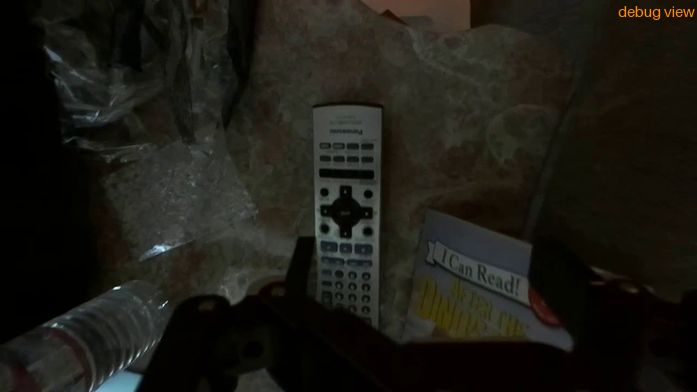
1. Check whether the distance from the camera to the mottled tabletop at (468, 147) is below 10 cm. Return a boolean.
False
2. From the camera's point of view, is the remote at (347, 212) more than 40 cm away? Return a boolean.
False
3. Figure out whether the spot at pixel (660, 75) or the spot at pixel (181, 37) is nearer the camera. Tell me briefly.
Pretty sure it's the spot at pixel (660, 75).
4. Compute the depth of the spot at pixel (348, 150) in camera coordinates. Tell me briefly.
About 27.5 cm.
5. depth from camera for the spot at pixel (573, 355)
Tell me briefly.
It's 8.0 cm away.
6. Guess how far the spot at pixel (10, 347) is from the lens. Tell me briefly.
Depth: 24.5 cm.
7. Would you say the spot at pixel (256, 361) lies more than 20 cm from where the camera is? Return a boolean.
False
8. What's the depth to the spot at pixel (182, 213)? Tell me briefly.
33.3 cm.
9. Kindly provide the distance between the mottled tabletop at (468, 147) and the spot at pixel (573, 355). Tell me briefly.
The distance is about 21.7 cm.
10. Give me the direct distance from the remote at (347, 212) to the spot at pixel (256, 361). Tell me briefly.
Looks like 17.4 cm.
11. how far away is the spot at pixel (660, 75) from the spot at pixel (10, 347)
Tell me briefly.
approx 38.2 cm
